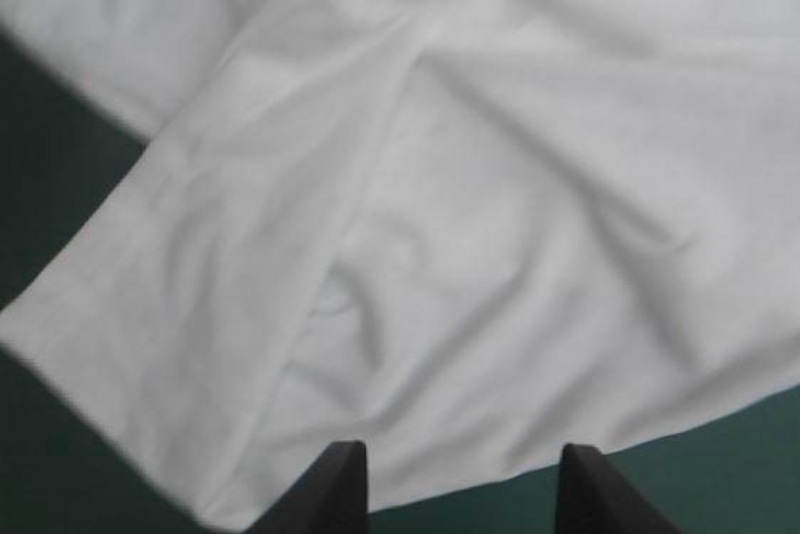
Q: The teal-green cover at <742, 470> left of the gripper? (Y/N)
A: N
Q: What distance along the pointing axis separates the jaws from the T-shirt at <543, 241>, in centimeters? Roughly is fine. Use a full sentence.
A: The along-axis distance from the fingertips to the T-shirt at <543, 241> works out to 16 cm.
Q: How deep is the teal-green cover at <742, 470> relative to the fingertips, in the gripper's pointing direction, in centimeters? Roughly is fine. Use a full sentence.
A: The fingertips would draw even with the teal-green cover at <742, 470> after a forward move of 13 cm.
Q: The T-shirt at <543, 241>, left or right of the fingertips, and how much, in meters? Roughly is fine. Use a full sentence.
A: Compared with the fingertips, the T-shirt at <543, 241> sits off to the side by 0.03 m right.
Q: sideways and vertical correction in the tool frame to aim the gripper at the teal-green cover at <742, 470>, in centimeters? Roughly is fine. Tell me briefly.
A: Shift 11 cm right and 8 cm down.
